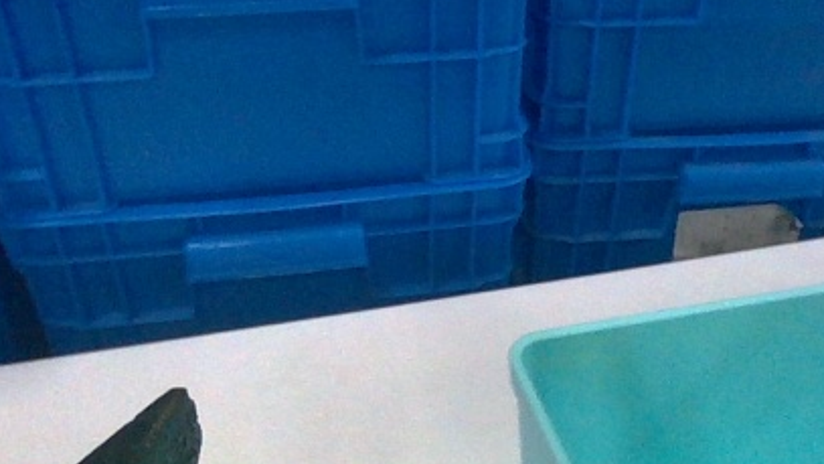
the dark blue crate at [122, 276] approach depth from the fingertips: 12.9 in
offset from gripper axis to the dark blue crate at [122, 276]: 8.2 in to the left; 8.2 in down
